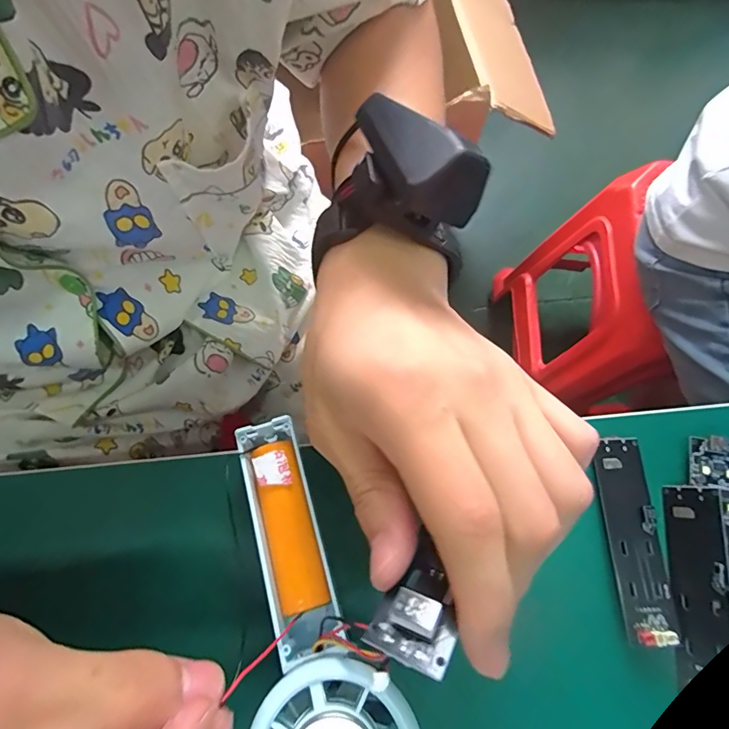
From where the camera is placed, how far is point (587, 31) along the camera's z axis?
1.377 meters

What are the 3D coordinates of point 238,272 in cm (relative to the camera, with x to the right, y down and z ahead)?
(-11.0, -8.0, 40.0)

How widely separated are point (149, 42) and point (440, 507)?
23.7cm

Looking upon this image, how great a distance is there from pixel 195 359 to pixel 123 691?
0.268 metres

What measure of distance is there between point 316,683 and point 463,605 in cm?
6.9

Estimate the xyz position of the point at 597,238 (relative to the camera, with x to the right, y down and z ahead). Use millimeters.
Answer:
(342, -185, 673)

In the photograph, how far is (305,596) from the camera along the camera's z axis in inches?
7.39

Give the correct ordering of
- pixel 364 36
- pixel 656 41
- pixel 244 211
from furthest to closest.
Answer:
pixel 656 41, pixel 244 211, pixel 364 36

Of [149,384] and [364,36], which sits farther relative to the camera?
[149,384]

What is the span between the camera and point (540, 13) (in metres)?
1.369

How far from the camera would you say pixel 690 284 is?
0.481m

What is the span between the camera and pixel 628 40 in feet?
4.289

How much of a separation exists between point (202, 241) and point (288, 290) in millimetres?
85

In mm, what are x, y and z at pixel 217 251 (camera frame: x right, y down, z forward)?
(-114, -88, 356)

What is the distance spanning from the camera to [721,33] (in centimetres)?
119.7

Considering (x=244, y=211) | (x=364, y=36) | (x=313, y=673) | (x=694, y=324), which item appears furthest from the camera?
(x=694, y=324)

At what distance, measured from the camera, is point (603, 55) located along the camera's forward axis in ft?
4.362

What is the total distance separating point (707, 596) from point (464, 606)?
156mm

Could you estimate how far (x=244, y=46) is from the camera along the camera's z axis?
0.769 feet

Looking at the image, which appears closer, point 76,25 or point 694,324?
point 76,25

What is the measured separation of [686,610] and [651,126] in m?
1.444

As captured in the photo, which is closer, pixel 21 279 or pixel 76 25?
pixel 76 25

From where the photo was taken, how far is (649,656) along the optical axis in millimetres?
207
